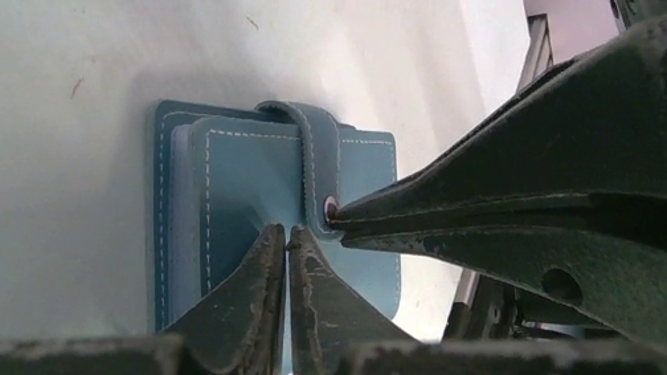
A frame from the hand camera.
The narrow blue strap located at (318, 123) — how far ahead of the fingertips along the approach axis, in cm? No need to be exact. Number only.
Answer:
4
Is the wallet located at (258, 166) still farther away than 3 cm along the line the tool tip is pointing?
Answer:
no
